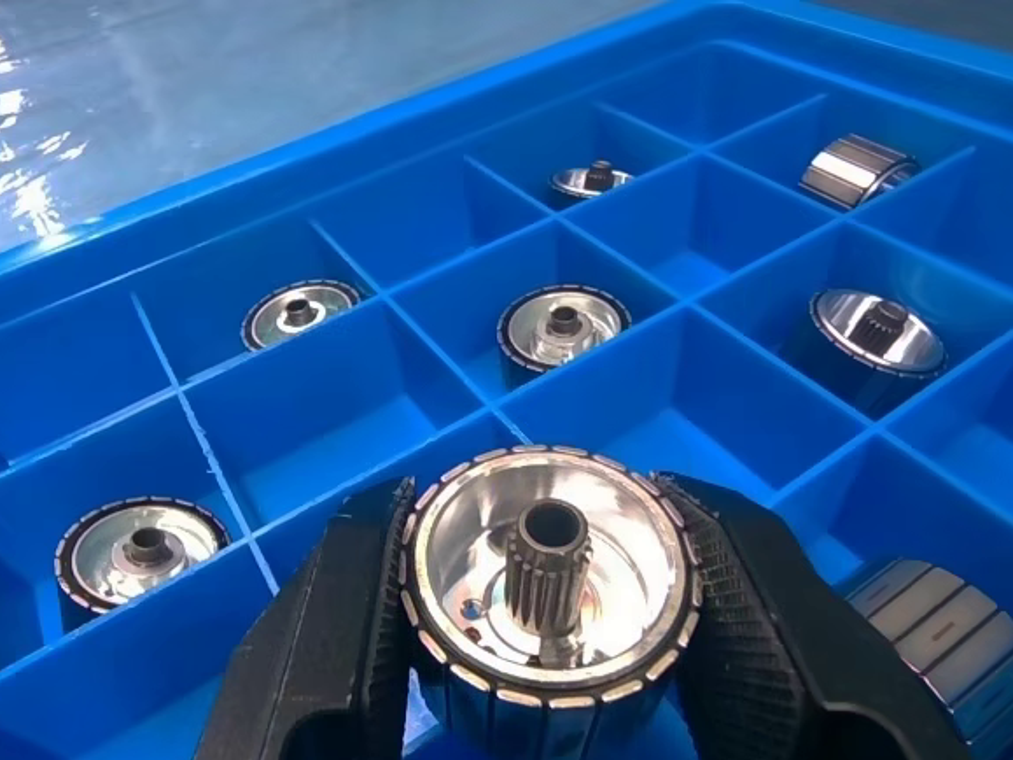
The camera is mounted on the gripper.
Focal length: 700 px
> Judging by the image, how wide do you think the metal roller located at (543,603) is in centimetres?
3.3 cm.
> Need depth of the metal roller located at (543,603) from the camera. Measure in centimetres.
7.4 cm.
